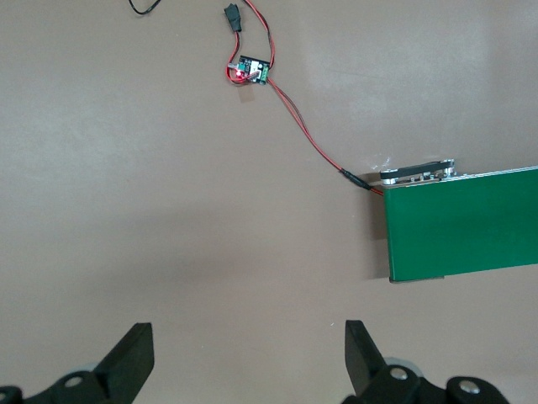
Advance the TCP 180 millimetres along its approach direction: would it remain short of the small circuit board @ (249, 66)?
yes
Using the camera on the wrist, should the hand be nudged up or down to point right at the small circuit board @ (249, 66)? Reply in plain English.
Shift up.
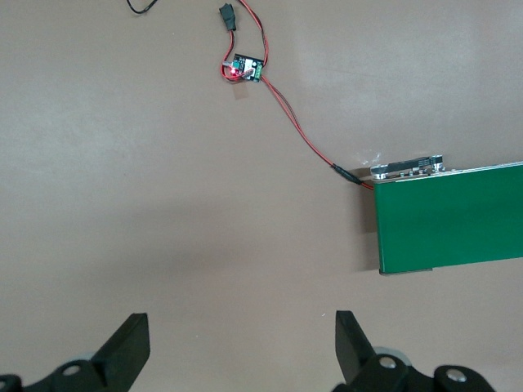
Advance the TCP 800 millimetres along its approach direction: would it remain short of the small circuit board @ (242, 64)?
no
Using the camera on the wrist, should the hand be nudged up or down to point right at the small circuit board @ (242, 64)? Reply in plain English.
Shift up.
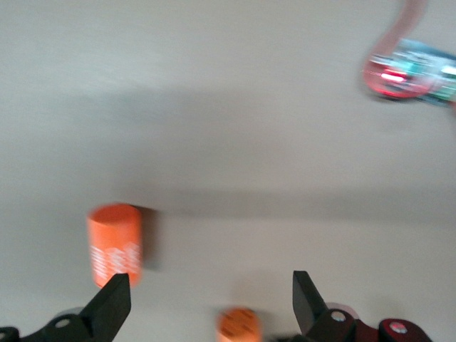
Advance the TCP 200 millimetres along its approach direction: would it remain short of the orange numbered cylinder @ (112, 224)?
no
